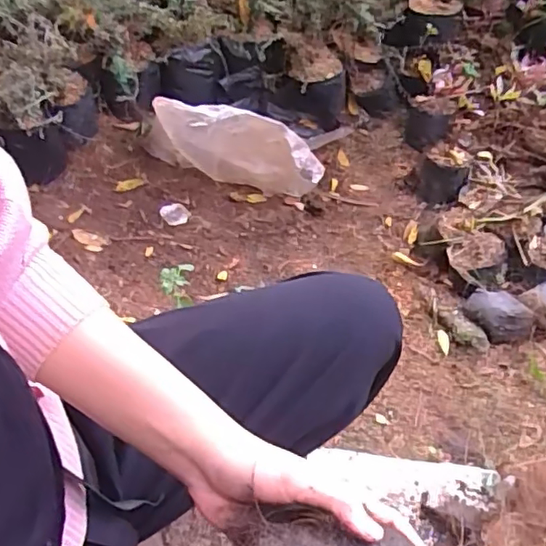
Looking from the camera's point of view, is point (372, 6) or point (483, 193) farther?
point (372, 6)

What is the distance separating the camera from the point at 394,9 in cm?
160.8

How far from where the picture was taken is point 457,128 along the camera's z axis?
1.43 meters

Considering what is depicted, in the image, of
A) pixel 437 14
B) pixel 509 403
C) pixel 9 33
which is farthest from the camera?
pixel 437 14

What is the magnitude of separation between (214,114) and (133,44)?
31.3 cm

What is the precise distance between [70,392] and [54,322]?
48 millimetres

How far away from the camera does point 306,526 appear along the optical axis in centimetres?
31.1

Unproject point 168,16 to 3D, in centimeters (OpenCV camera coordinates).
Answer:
(-27.4, -67.0, 152.0)

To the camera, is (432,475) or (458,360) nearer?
(432,475)

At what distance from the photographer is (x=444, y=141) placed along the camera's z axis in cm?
146.8

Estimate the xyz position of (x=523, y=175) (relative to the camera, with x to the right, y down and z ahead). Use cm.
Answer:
(62.2, -24.2, 144.3)

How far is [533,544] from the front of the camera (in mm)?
764

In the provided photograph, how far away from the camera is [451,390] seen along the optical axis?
1067 mm

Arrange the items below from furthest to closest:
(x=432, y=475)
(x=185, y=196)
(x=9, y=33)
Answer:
(x=185, y=196)
(x=9, y=33)
(x=432, y=475)

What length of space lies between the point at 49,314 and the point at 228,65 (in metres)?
1.38

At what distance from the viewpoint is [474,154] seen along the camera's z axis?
56.72 inches

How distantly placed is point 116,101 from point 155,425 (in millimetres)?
1304

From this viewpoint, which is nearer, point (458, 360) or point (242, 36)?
point (458, 360)

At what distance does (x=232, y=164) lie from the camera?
1.49 meters

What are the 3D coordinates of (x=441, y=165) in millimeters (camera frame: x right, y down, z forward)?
(402, -258, 1391)

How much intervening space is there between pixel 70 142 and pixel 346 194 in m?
0.73

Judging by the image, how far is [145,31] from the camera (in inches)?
59.34

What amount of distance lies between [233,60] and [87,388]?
1.41 m
